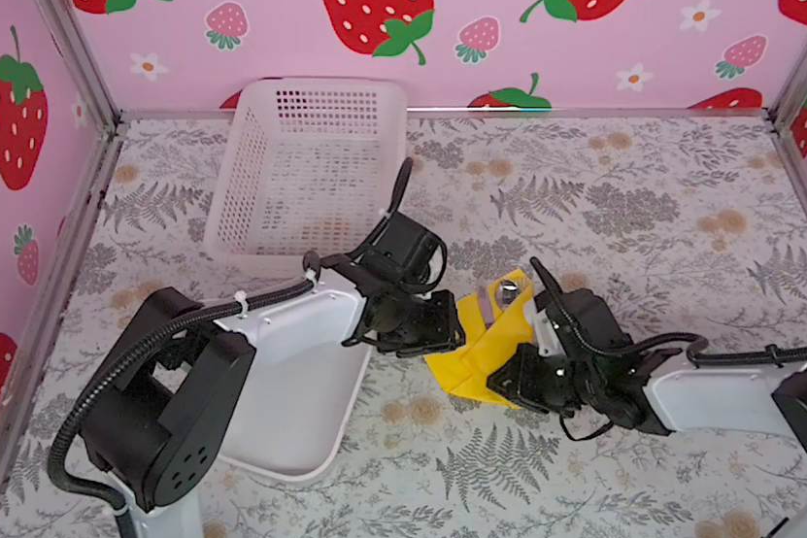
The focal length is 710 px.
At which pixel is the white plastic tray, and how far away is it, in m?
(295, 426), 0.914 m
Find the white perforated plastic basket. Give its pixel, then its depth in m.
(308, 164), 1.170 m
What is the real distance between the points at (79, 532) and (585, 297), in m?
0.64
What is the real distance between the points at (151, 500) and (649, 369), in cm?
46.2
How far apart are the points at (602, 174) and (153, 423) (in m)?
0.86
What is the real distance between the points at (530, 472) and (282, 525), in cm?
30.0
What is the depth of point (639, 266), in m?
1.05
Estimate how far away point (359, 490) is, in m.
0.85
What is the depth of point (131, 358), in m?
0.44
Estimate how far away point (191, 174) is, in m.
1.16
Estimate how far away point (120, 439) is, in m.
0.48
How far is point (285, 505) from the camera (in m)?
0.83
